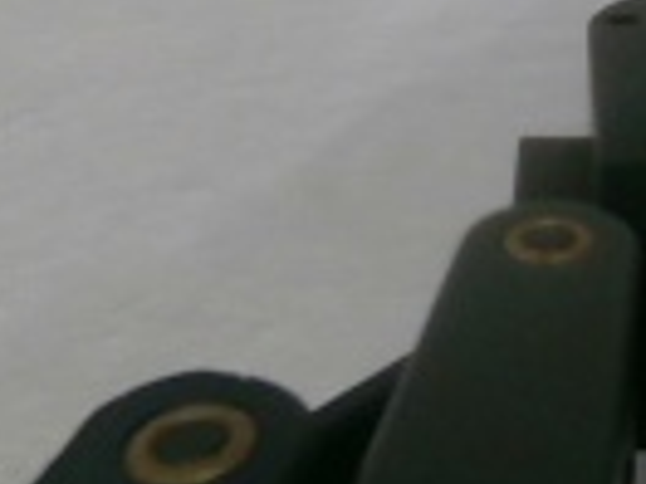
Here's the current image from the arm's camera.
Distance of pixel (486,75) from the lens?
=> 10.5 centimeters.
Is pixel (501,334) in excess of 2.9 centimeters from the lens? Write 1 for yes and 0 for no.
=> 1
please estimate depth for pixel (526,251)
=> 7.4 centimeters.
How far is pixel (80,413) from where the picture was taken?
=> 10.8 centimeters.
